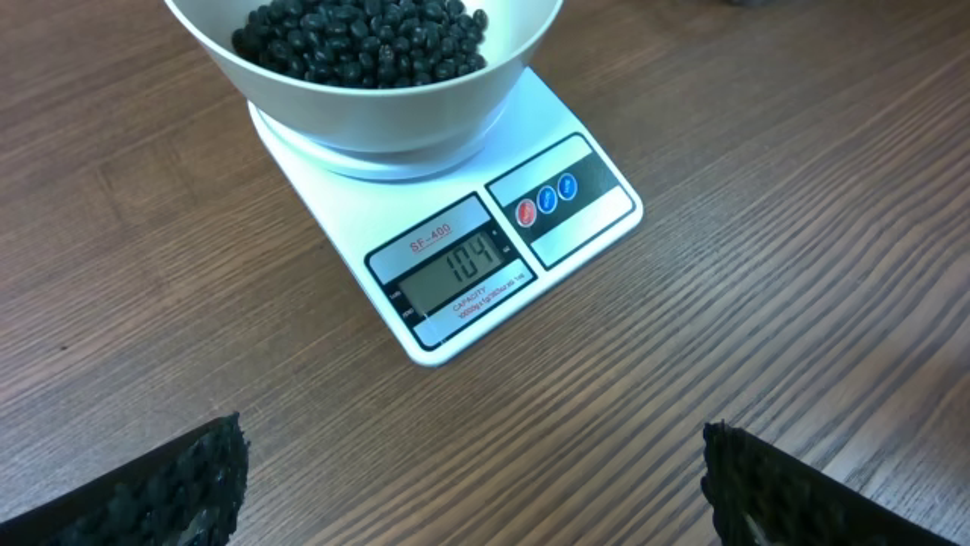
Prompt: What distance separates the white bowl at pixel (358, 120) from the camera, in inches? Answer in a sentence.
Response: The white bowl at pixel (358, 120) lies at roughly 7.3 in from the camera.

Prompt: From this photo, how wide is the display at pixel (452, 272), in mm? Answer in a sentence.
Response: A gripper closing on the display at pixel (452, 272) needs an opening of about 21 mm.

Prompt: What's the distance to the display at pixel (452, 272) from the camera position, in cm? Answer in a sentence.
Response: The camera sees the display at pixel (452, 272) at a depth of 24.0 cm.

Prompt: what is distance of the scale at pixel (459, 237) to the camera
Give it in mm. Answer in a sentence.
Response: From the lens, the scale at pixel (459, 237) is about 246 mm away.

